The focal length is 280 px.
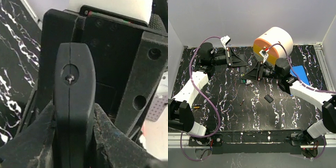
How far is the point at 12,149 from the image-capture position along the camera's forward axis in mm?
83

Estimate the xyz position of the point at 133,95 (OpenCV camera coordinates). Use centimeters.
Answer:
(3.2, 0.7, 18.7)

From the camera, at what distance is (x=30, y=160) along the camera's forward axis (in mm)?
72

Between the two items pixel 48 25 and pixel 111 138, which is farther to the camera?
pixel 48 25

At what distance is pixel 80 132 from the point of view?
0.088m

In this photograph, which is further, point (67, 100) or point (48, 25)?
point (48, 25)

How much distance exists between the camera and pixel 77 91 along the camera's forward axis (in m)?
0.089

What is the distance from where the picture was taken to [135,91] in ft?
0.612

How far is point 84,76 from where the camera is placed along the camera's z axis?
92 mm

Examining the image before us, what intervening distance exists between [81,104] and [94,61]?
11.5 centimetres

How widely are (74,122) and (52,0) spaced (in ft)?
2.494

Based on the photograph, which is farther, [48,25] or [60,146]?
[48,25]

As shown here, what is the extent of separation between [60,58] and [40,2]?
758mm

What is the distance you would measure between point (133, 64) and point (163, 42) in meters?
0.024

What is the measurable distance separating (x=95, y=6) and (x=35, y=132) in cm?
12.7

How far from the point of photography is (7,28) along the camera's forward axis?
2.136 ft

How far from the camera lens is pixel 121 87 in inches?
7.92

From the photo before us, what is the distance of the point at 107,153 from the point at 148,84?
113 millimetres

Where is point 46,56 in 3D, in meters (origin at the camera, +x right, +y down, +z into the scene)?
(-0.025, -0.018, 0.190)

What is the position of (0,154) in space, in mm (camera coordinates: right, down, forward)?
(-23, 19, 79)

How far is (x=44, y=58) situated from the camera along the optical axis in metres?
0.190
